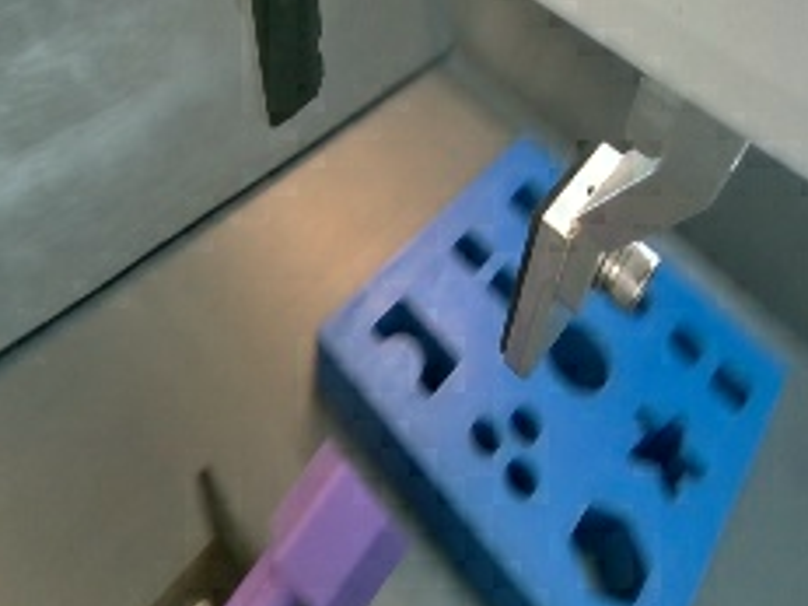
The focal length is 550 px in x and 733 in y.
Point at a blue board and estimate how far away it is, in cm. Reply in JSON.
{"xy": [589, 499], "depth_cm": 30.9}
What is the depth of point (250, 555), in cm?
26.5
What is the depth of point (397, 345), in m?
0.342
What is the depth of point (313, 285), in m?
0.418
